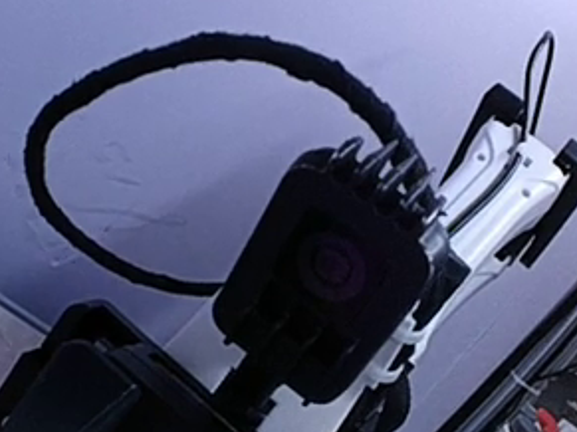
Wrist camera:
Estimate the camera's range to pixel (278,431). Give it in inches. 6.9
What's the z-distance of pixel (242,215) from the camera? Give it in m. 0.698
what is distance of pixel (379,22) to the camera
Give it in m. 0.633
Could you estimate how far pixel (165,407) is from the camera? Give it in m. 0.156
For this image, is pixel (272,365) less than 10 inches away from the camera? Yes
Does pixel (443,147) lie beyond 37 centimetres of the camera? Yes
